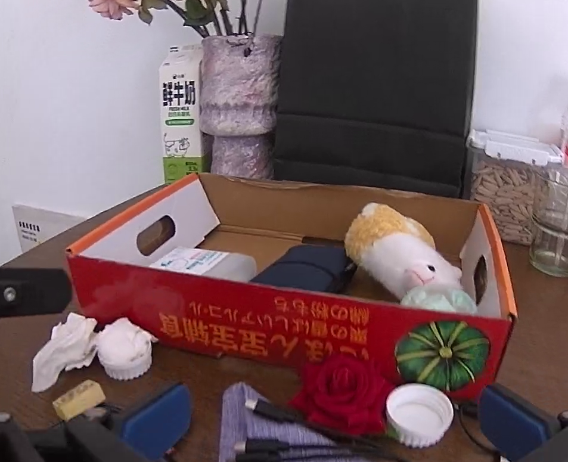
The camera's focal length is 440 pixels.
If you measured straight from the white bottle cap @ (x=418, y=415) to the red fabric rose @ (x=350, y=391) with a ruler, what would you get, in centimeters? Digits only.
4.7
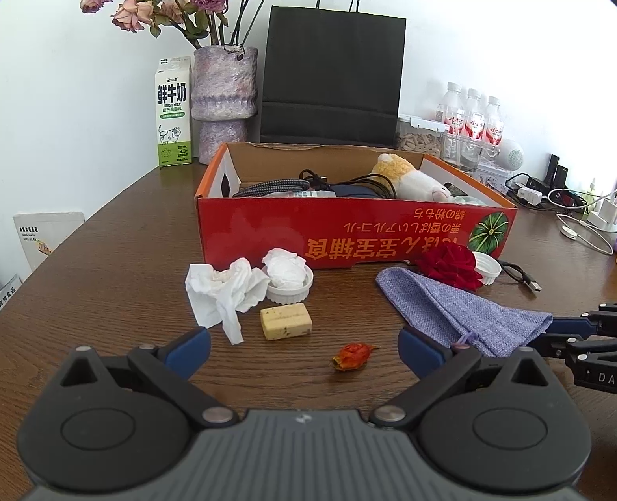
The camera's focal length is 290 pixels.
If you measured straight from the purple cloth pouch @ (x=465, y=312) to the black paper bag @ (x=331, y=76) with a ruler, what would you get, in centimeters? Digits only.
46.4
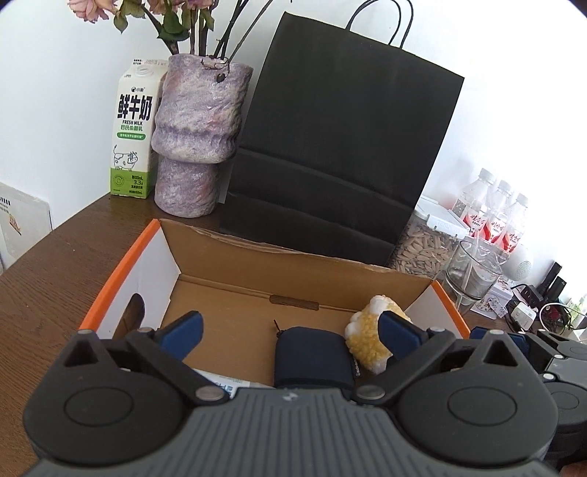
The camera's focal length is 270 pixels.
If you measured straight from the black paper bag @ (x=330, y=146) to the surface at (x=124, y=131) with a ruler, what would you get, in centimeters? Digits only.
31.6
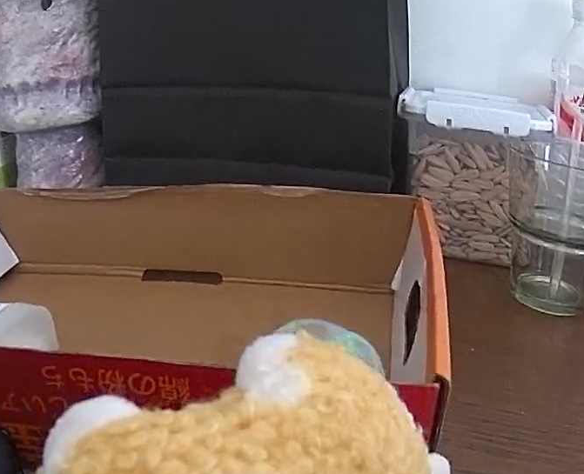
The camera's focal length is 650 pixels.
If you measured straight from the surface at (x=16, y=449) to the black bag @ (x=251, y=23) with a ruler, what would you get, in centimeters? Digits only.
37.8
